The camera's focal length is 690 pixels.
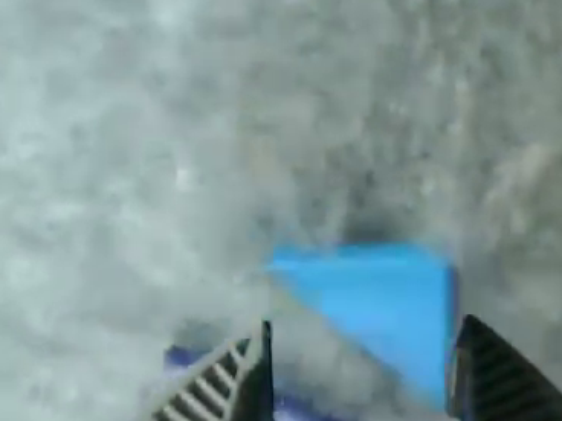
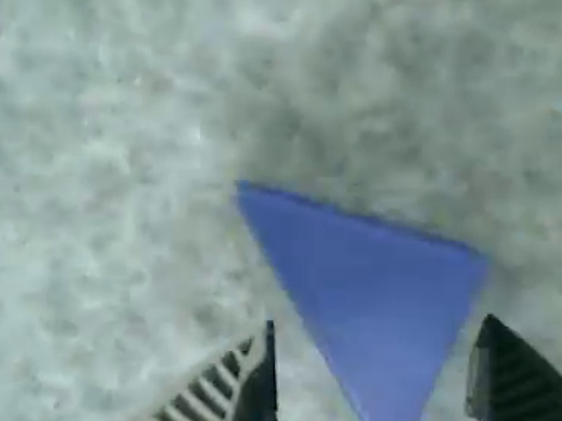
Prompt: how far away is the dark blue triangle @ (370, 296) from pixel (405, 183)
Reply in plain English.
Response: distance from pixel (405, 183) to the dark blue triangle @ (370, 296) is roughly 0.8 in

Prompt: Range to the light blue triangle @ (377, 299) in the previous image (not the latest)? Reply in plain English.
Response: The camera is separated from the light blue triangle @ (377, 299) in the previous image (not the latest) by 4.6 in.

